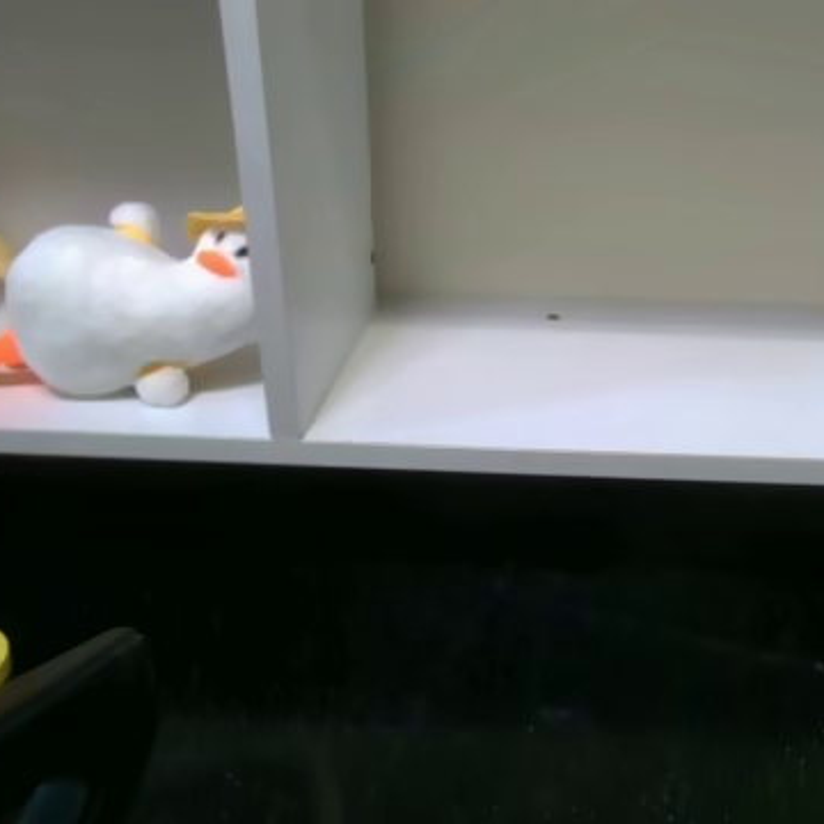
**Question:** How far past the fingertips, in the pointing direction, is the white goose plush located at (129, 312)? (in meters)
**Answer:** 0.228

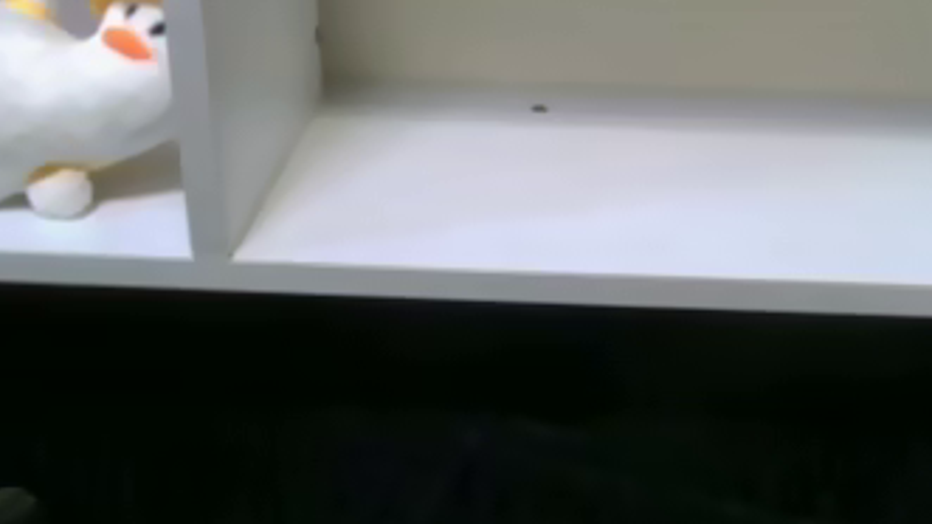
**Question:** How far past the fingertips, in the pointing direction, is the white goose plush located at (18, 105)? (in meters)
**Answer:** 0.228

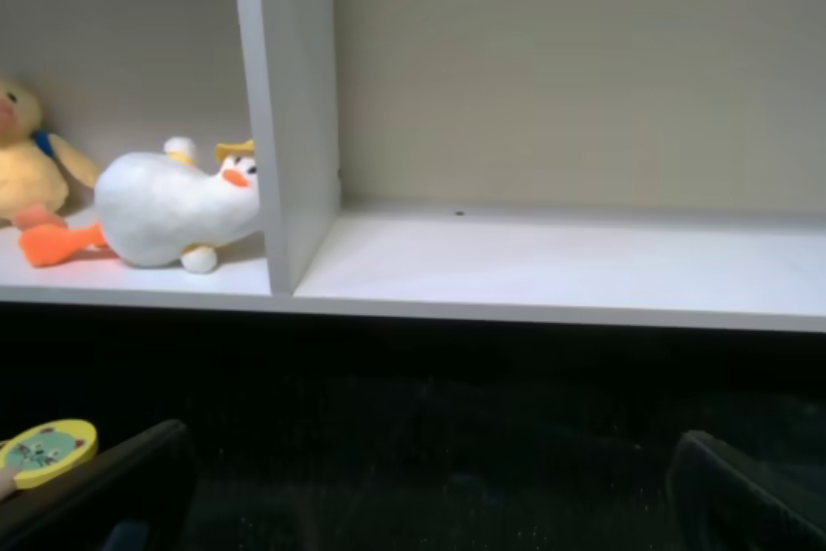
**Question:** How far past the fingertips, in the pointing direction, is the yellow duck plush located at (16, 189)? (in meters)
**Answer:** 0.288

